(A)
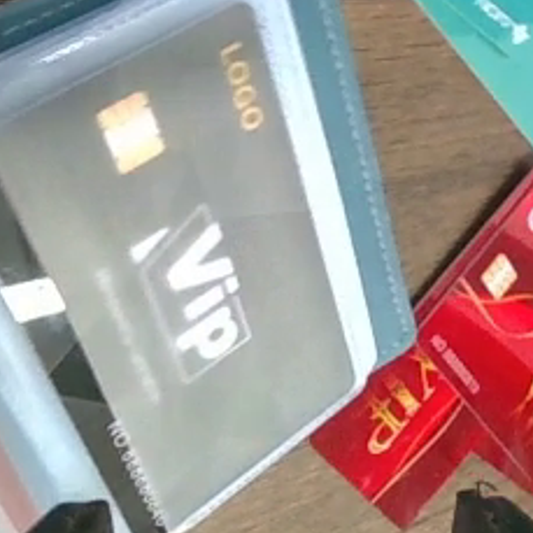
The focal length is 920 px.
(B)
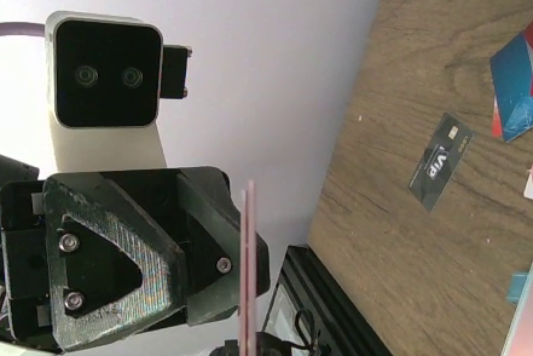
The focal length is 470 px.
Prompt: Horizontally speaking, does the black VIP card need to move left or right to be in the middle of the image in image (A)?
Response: right

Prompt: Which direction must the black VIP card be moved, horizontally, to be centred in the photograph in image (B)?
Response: left

